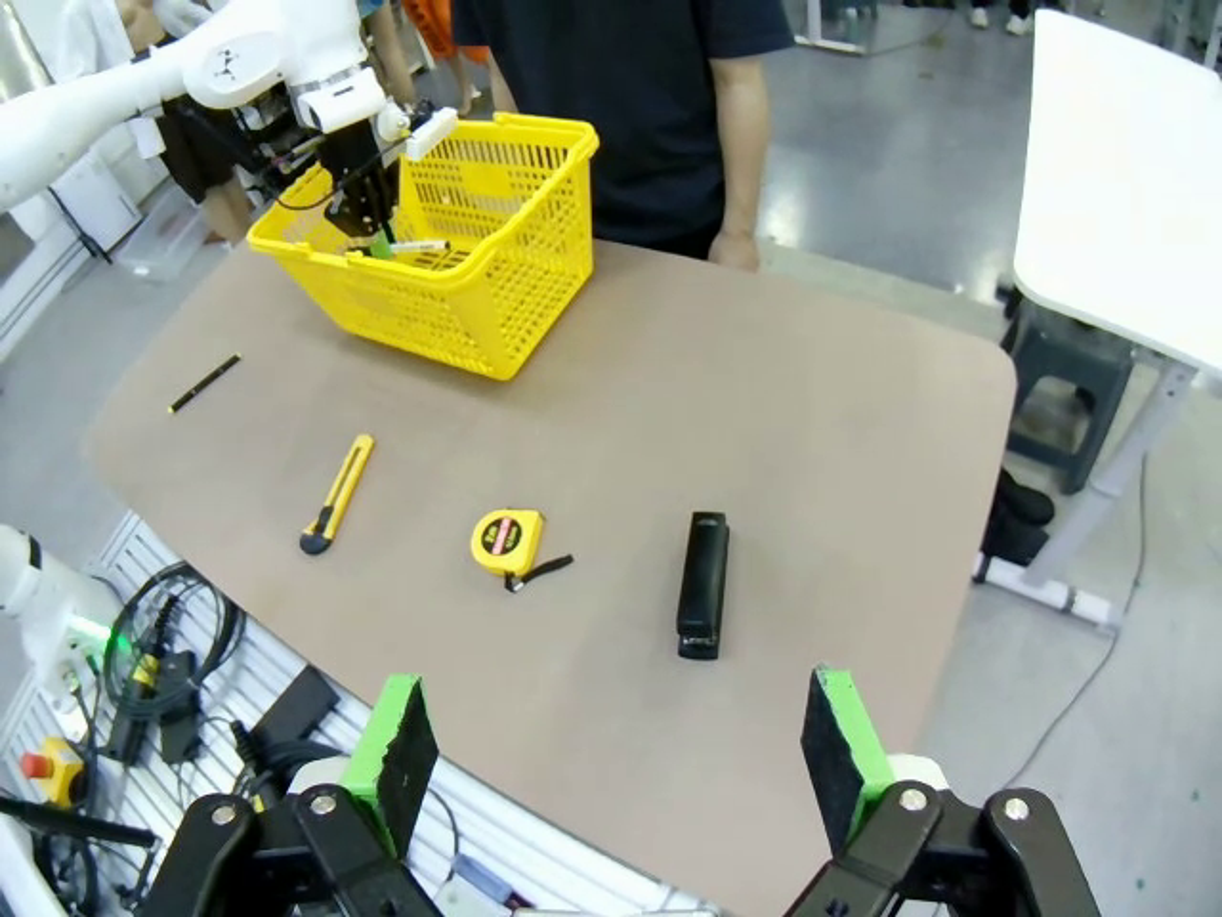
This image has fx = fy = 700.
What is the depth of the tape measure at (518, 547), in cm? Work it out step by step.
True span ≈ 6.8 cm
Opposite edges: (500, 510), (533, 577)
Span in pixels = √((533 − 500)² + (577 − 510)²) = 75 px
Depth = focal length × true span / span in pixels = 700 × 6.8 / 75 = 63.5 cm
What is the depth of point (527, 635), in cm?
58.0
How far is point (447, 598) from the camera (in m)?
0.614
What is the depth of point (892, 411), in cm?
62.9
